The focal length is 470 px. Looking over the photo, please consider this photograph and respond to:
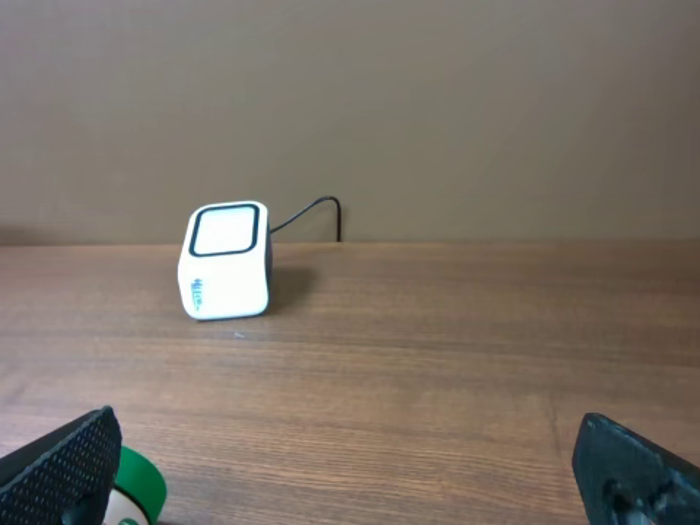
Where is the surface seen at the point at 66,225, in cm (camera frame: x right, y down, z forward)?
(-43.6, -5.7, 72.0)

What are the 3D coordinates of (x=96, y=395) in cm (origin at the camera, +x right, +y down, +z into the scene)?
(-21.4, 11.3, 39.7)

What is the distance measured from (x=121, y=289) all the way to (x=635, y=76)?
2.075 ft

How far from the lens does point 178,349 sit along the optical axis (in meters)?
0.450

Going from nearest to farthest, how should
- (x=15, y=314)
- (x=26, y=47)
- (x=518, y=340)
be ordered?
(x=518, y=340)
(x=15, y=314)
(x=26, y=47)

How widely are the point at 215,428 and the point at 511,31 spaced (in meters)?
0.482

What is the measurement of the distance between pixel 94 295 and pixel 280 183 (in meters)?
0.268

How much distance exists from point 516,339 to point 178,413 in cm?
29.3

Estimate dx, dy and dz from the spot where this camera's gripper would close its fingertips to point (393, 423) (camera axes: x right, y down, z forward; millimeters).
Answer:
(32, 83, 249)

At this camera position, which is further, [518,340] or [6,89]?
[6,89]

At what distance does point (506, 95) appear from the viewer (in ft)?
1.740

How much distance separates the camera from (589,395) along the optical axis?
1.160ft

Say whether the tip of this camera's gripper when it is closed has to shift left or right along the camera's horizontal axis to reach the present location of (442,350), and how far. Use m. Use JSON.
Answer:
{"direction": "right", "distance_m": 0.082}

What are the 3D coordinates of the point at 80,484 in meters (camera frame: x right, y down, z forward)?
(-0.047, 0.039, 0.081)

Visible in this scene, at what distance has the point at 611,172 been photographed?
0.552 m

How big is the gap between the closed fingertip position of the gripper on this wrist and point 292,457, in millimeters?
252

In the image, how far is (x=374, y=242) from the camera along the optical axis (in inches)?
25.11

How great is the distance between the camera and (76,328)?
0.499m

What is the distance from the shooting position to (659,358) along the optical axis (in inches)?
15.21

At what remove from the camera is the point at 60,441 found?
7.6 cm

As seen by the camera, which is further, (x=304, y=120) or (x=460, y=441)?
(x=304, y=120)

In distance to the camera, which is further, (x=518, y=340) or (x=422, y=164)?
(x=422, y=164)

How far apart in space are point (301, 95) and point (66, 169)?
1.216 ft

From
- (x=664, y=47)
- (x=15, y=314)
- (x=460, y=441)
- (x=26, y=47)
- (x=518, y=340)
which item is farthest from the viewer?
(x=26, y=47)

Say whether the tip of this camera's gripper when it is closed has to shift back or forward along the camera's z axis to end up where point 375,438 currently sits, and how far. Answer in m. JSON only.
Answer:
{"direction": "forward", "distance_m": 0.239}

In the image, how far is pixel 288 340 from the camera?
451mm

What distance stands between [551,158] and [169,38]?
1.565ft
